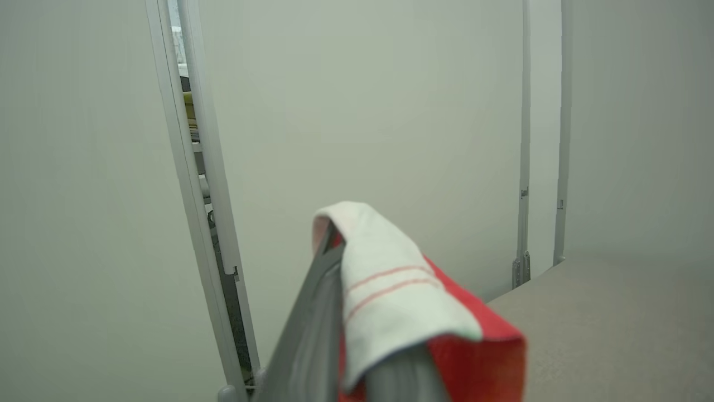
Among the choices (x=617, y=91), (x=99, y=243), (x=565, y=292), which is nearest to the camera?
(x=99, y=243)

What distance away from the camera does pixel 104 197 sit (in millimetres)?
428

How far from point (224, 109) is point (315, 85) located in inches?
7.42

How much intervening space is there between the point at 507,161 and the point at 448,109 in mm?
351

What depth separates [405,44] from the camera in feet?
2.158

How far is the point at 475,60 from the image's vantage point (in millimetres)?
785

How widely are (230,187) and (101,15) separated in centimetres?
32.7

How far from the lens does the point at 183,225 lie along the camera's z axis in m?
0.495

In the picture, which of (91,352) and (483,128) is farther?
(483,128)

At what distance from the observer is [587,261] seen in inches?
27.09

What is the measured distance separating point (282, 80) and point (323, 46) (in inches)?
4.59

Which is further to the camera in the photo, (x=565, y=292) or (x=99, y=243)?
(x=565, y=292)

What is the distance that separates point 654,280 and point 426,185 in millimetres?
553

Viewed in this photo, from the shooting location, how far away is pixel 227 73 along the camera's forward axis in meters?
0.487

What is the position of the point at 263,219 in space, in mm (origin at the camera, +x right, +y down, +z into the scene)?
(-191, 40, 565)

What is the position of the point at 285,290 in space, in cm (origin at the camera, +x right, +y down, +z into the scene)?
(-15.8, 20.4, 61.8)

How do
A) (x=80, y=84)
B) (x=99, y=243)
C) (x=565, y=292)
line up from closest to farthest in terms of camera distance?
(x=80, y=84)
(x=99, y=243)
(x=565, y=292)

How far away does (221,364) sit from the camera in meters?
0.566

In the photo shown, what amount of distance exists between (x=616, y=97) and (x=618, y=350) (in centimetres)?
68.6

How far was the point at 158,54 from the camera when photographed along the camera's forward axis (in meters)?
0.436

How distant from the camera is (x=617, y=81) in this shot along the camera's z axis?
70.8cm

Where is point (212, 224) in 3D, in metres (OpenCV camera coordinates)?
(-0.277, 0.048, 0.524)

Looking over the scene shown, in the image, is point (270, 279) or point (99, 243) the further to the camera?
point (270, 279)
